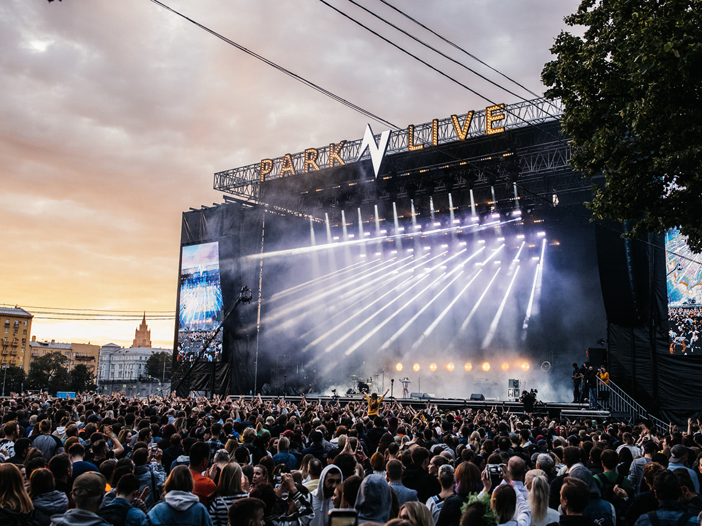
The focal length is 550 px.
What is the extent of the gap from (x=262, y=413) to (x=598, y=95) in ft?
30.6

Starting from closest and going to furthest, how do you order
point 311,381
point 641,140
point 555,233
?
1. point 641,140
2. point 555,233
3. point 311,381

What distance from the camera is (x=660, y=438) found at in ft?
34.7

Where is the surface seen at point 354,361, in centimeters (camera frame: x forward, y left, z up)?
(3616, -22, -652)

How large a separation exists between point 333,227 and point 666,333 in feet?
63.4

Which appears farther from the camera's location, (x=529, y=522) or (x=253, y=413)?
(x=253, y=413)

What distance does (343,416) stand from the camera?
35.2 ft

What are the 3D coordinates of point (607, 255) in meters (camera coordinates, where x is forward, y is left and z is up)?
(19.68, -9.37, 0.28)

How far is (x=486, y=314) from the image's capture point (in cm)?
3242

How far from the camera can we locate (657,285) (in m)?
20.6

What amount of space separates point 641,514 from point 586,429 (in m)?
7.18

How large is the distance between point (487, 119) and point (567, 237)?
946cm

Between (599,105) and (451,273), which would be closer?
(599,105)

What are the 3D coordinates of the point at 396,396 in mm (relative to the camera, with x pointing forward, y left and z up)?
(34280, -2856, -8376)

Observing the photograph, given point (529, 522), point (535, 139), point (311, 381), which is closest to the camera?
point (529, 522)

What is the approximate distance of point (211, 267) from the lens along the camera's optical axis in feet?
112

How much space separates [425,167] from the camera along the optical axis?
26.3 m

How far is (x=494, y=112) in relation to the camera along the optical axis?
924 inches

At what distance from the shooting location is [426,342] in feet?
115

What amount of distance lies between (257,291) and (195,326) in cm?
466

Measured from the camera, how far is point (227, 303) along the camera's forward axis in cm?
3305

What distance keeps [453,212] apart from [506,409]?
37.7 ft
